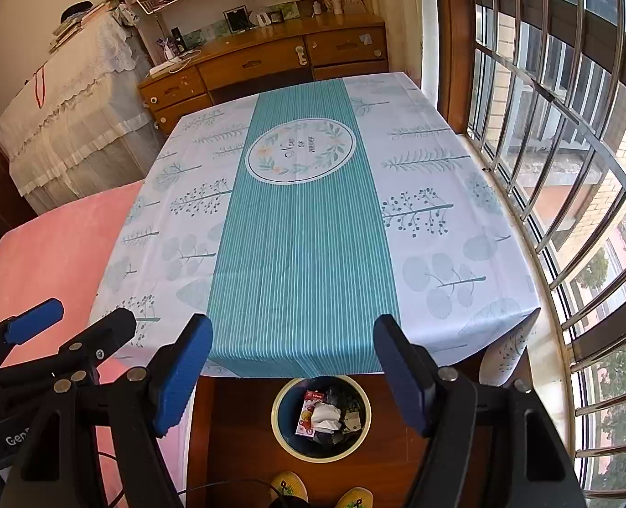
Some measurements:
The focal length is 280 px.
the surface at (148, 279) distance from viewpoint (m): 0.378
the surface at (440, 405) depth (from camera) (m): 0.068
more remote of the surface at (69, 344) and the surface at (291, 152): surface at (291, 152)
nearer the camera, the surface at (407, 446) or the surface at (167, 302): surface at (167, 302)
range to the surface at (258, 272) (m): 0.352
